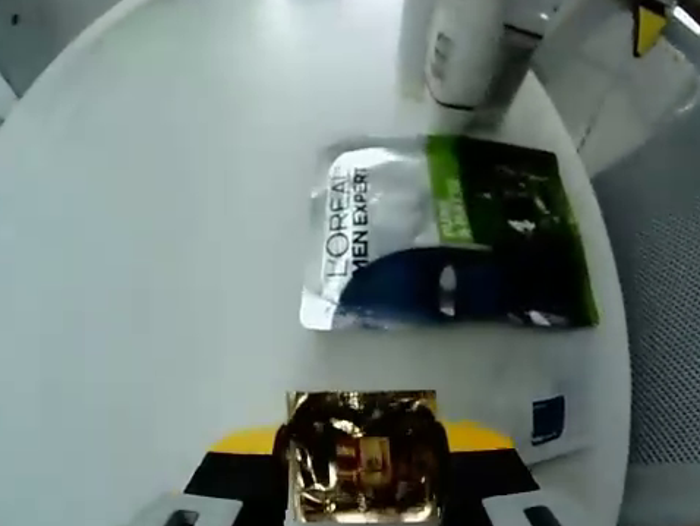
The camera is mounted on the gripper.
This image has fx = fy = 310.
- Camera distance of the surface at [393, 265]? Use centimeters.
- Roughly 14.1 cm from the viewpoint.
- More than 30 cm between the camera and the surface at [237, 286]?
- No.
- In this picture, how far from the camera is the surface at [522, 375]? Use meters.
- Approximately 0.124 m.
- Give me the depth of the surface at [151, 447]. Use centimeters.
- It's 11.3 cm away.
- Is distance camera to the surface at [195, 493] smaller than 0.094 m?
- Yes.
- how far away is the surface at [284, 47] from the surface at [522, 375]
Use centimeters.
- Roughly 30.5 cm.
